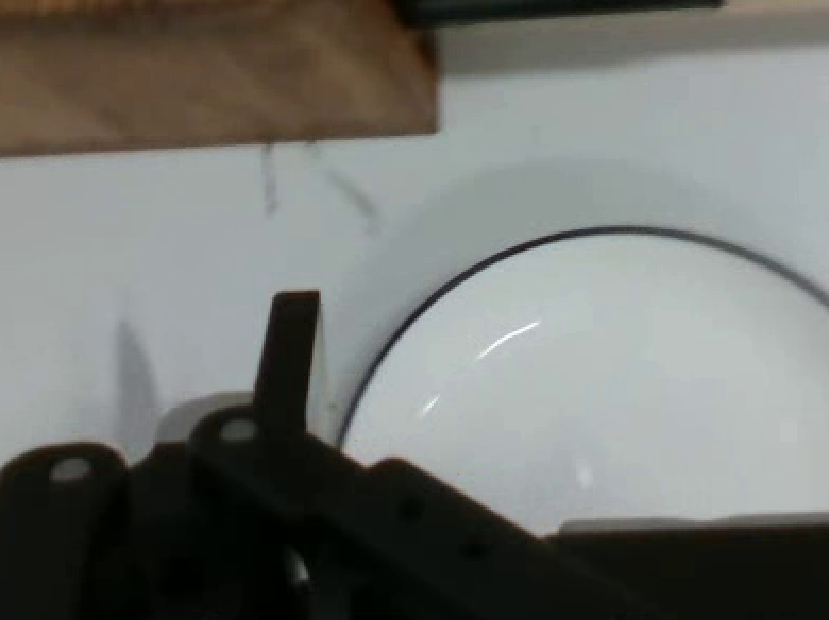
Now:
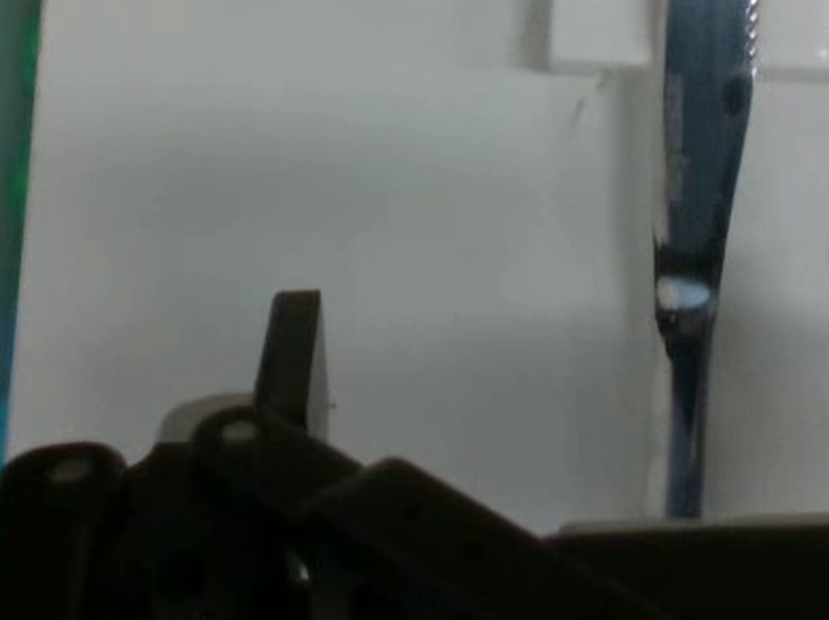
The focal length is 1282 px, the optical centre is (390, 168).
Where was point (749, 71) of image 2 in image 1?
hidden
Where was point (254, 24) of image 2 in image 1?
out of view
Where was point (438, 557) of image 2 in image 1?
on the gripper
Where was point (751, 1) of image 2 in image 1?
hidden
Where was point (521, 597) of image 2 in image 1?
on the gripper
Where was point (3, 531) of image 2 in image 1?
on the gripper
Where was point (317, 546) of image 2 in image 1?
on the gripper
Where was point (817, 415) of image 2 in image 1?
out of view
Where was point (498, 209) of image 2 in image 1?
out of view
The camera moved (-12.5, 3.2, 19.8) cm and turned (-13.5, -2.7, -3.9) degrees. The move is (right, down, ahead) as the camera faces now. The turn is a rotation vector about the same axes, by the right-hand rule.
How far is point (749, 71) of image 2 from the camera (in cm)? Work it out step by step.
Match in image 1: hidden, so can't triangulate
Estimated depth ≈ 23.9 cm
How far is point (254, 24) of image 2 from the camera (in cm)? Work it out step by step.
Match in image 1: out of view, so can't triangulate
Estimated depth ≈ 28.5 cm
